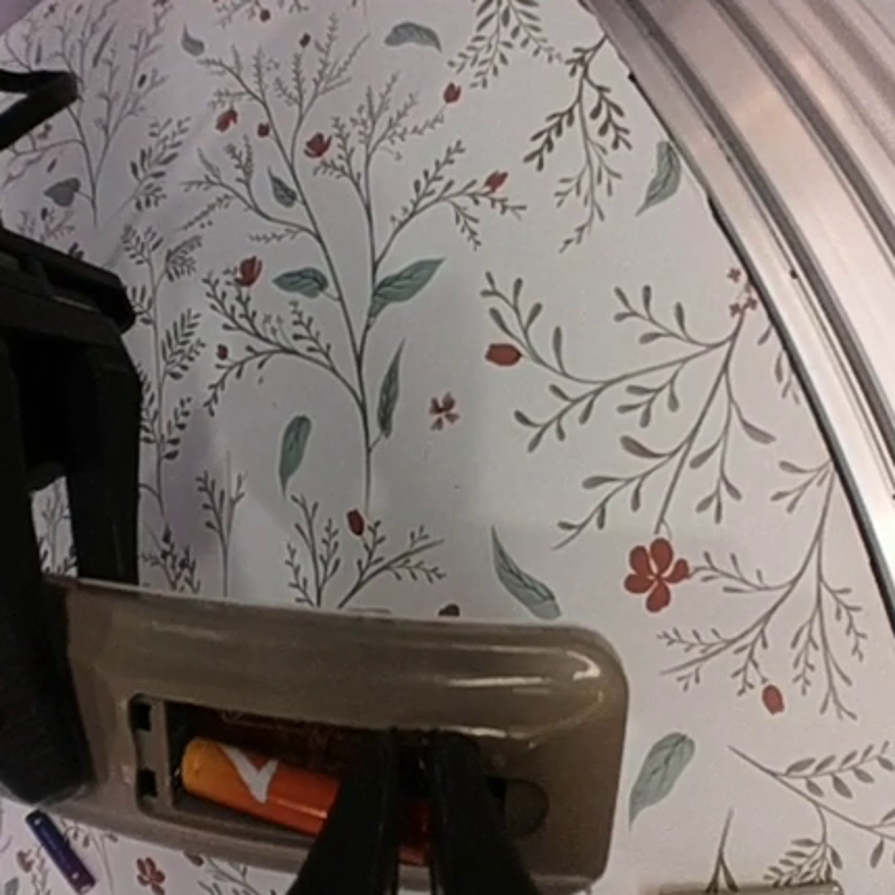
(1) I'm trying to aim at the purple battery — tell me the sideways and up/down shift.
Solution: Translate 157 millimeters to the left and 192 millimeters down.
(2) How much farther forward along the tool axis is the purple battery than the fingertips?
Solution: Estimated 76 millimeters.
